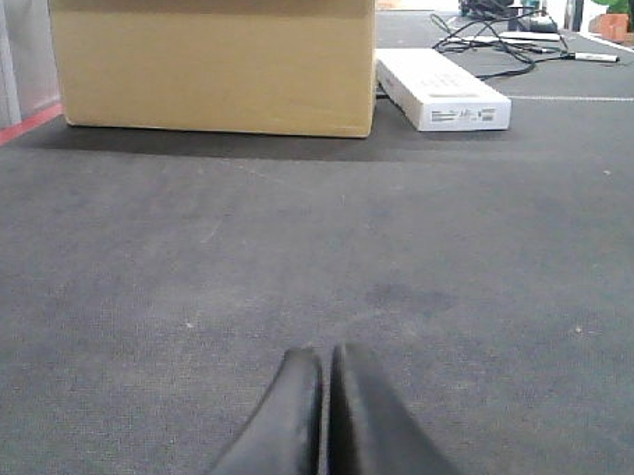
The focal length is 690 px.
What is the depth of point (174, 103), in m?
0.994
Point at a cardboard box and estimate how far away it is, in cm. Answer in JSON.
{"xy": [176, 41], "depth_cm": 96.2}
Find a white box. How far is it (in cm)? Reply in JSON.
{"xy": [436, 94], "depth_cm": 107.1}
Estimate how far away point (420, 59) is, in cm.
138.0
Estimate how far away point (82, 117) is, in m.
1.012
